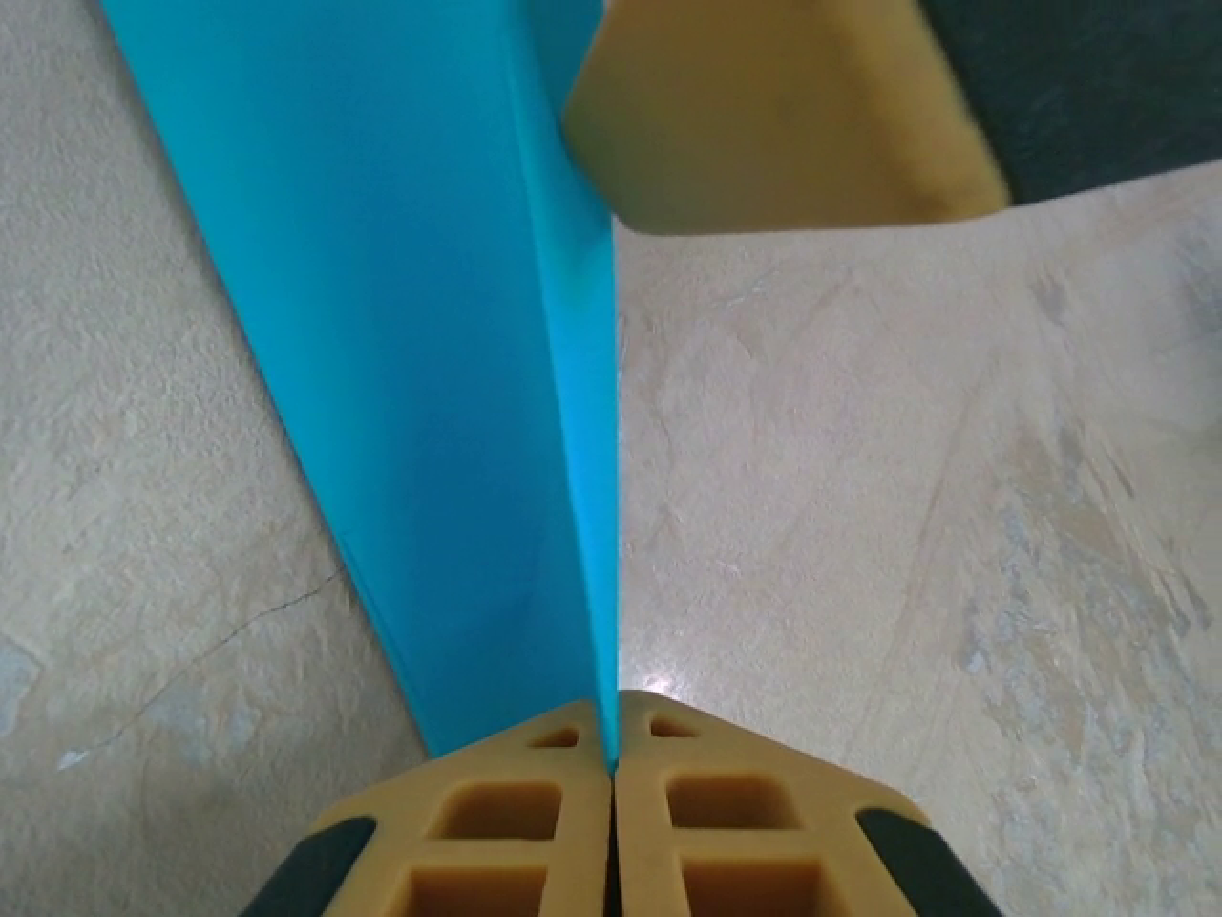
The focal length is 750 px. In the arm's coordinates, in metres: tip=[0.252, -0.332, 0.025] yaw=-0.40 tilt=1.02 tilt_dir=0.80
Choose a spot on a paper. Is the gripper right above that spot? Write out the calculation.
Paper: at (459, 384)
Spot straight below the gripper: (572, 732)
Offset right in the image ≈ -0.026 m
Offset up in the image ≈ 0.040 m
Image right, in the arm's axes = (cos(yaw), sin(yaw)) = (cos(-0.40), sin(-0.40)) = (0.921, -0.389)
Image up, in the arm's axes = (-sin(yaw), cos(yaw)) = (0.389, 0.921)
Move = offset right * image right + offset up * image up = -0.026 * (0.921, -0.389) + 0.040 * (0.389, 0.921) = (-0.008, 0.047) m
New position = tip + move = (0.252, -0.332) + (-0.008, 0.047) = (0.244, -0.285) m
Length of the move = sqrt((-0.008)^2 + 0.047^2) = 0.048 m
Lined up (within 0.02 m)? 0.048 >= 0.02, so no
